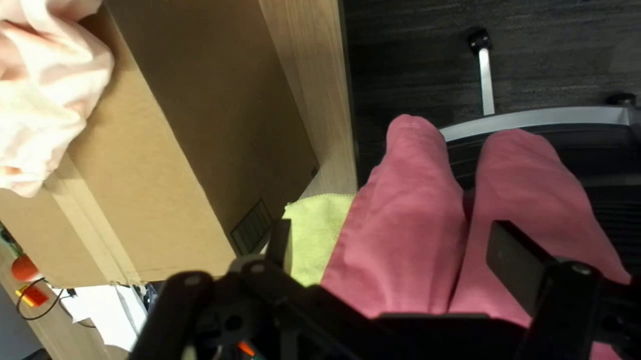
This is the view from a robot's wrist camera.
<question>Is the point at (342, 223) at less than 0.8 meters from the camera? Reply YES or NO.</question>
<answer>YES</answer>
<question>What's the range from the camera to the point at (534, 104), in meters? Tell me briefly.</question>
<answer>The depth of the point at (534, 104) is 1.130 meters.</answer>
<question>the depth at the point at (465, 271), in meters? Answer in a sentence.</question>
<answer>The range from the camera to the point at (465, 271) is 0.219 meters.</answer>
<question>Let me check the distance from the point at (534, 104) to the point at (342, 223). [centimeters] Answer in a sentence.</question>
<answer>The segment joining the point at (534, 104) and the point at (342, 223) has a length of 106.3 centimeters.</answer>
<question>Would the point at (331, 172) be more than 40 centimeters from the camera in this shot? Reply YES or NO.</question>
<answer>YES</answer>
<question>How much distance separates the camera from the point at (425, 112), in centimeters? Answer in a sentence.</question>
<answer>The distance between the lens and the point at (425, 112) is 124.9 centimeters.</answer>
